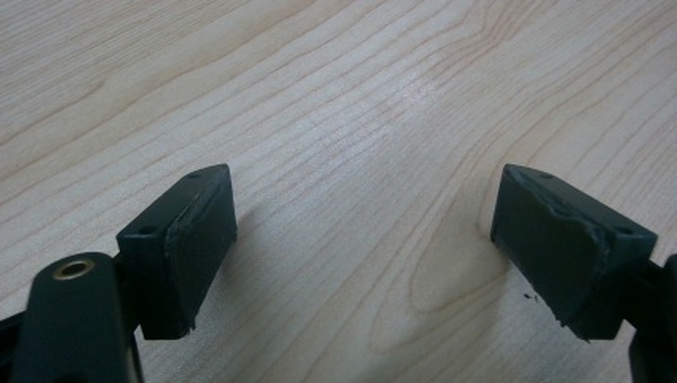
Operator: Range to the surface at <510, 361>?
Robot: I'd say 9.4cm.
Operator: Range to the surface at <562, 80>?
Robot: I'd say 12.9cm.
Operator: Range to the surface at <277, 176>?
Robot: I'd say 11.5cm.
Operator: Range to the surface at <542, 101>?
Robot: I'd say 12.5cm.
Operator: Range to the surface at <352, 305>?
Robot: I'd say 9.9cm.
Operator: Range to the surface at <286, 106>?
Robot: I'd say 12.5cm.
